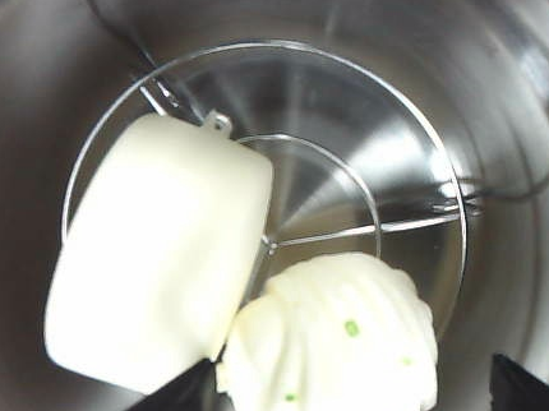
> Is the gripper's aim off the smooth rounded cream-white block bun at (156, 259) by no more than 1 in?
No
